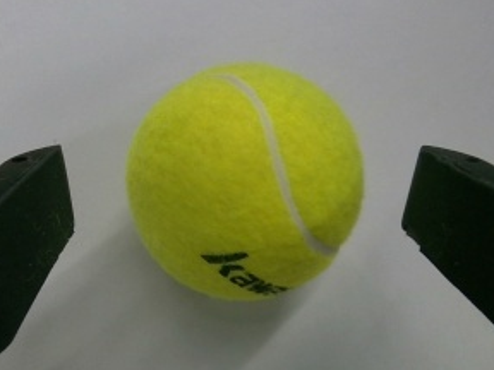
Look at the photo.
need width of the tennis ball
Answer in cm.
Answer: 5.7 cm.
